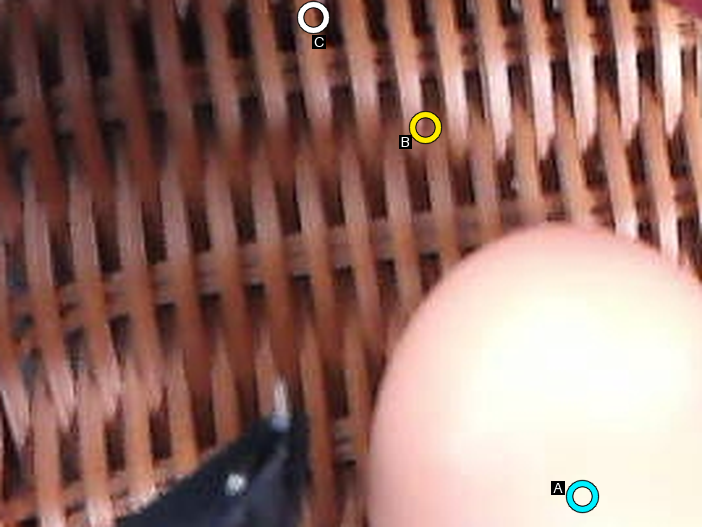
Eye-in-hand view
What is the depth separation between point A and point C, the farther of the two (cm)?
2.9
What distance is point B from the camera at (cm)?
14.2
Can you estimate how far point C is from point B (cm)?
1.8
